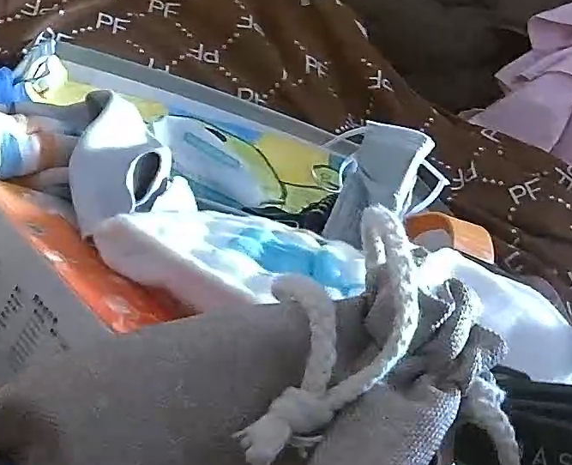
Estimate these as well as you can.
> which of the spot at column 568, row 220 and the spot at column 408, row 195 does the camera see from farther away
the spot at column 568, row 220
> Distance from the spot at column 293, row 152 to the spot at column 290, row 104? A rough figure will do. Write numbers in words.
eight centimetres
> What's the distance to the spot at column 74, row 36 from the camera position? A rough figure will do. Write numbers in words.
fifty-five centimetres
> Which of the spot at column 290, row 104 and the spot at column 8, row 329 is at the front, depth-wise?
the spot at column 8, row 329
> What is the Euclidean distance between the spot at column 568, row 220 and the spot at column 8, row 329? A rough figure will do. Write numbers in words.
fifty-one centimetres
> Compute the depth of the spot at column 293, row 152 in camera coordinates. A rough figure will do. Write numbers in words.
fifty-seven centimetres
